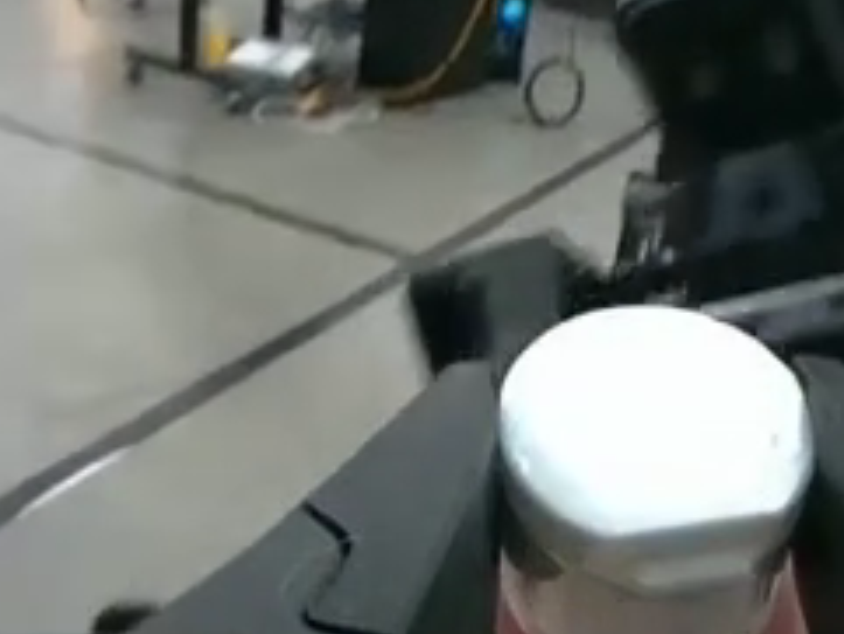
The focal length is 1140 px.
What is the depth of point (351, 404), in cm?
262.2
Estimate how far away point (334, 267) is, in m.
3.299
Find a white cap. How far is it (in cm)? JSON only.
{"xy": [653, 404], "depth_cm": 9.5}
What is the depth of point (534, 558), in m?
0.097
